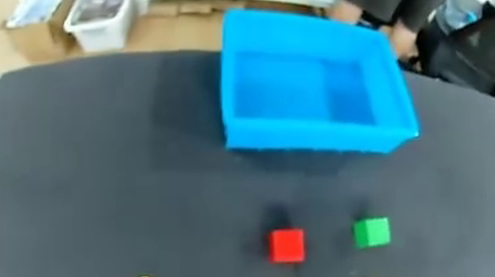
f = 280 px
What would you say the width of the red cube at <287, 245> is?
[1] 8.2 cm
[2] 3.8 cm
[2] 3.8 cm
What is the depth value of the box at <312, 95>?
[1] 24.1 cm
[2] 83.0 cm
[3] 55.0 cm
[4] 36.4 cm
[4] 36.4 cm
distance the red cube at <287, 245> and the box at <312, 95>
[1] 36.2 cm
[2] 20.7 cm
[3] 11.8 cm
[2] 20.7 cm
